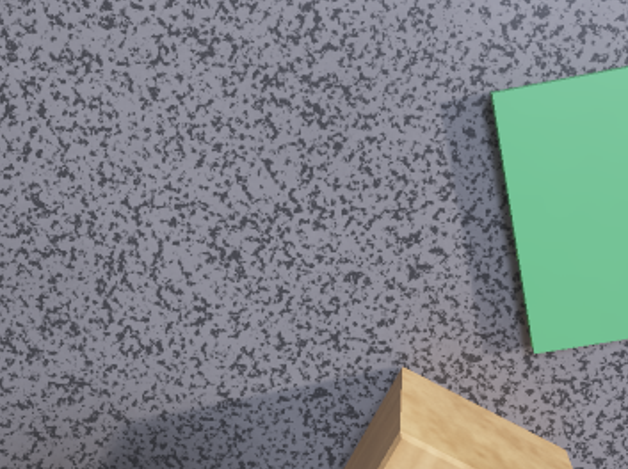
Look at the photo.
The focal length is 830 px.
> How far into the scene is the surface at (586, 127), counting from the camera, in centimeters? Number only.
14.2
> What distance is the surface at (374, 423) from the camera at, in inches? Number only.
6.2
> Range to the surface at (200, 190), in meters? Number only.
0.157
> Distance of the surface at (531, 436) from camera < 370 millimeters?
yep
